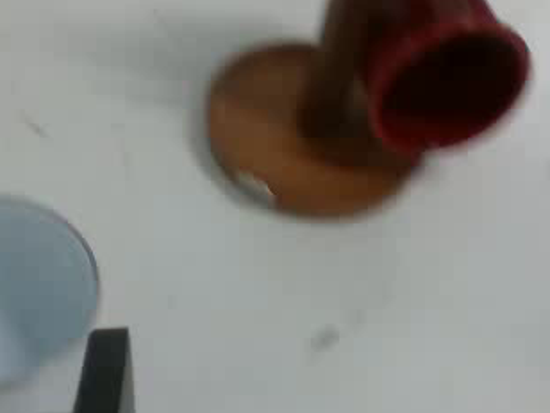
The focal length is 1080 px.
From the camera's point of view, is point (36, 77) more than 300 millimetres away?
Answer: yes
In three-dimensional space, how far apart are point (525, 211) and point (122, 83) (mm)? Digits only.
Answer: 266
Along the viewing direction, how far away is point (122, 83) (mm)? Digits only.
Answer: 695
